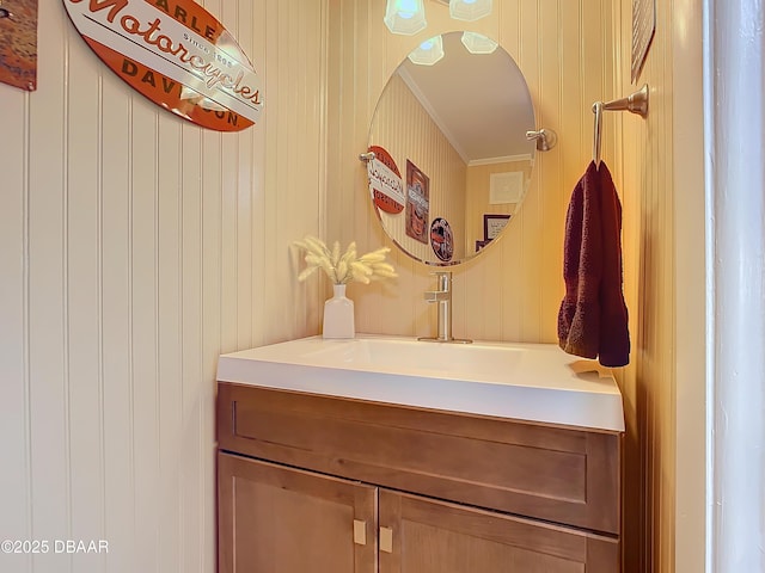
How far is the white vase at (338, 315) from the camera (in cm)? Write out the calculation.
Edges: (338, 284), (338, 339)
True size ≈ 17.5 cm
Size in pixels = 339 - 284 = 55 px
Focal length ≈ 420 px
Depth = focal length × true size / size in pixels = 420 × 17.5 / 55 = 133.6 cm
